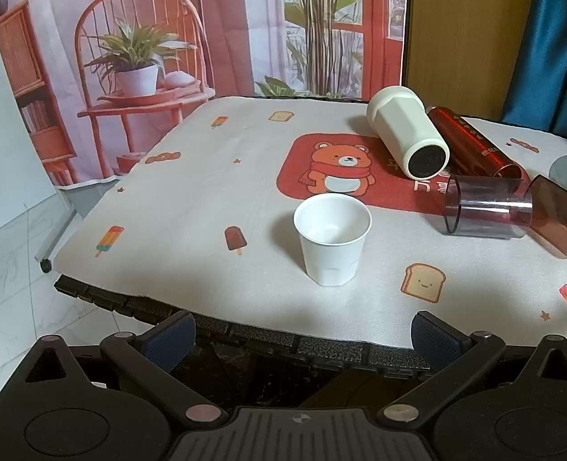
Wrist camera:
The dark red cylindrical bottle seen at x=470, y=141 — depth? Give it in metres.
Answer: 0.402
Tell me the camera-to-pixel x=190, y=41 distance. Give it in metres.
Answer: 0.745
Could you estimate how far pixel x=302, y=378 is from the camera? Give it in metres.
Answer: 0.736
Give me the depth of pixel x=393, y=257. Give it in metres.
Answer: 0.333
